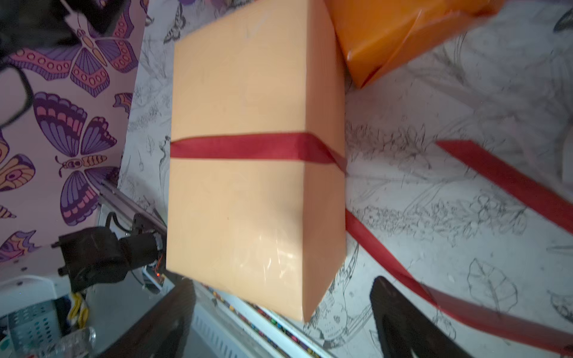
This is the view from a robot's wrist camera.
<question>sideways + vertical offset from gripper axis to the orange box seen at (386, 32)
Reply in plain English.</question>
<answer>For a straight-on approach to the orange box seen at (386, 32), shift the end effector 89mm to the right and 113mm up.</answer>
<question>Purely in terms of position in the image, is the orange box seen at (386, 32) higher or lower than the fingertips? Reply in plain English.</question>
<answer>The orange box seen at (386, 32) is higher in the image.</answer>
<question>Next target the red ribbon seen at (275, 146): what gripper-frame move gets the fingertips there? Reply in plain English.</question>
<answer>The displacement from the fingertips to the red ribbon seen at (275, 146) in the end-effector frame is 6mm to the left, 39mm up and 83mm forward.</answer>
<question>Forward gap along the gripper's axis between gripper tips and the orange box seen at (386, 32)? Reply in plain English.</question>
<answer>Depth-wise, along the approach, the orange box seen at (386, 32) lies in front of the fingers by 143mm.</answer>
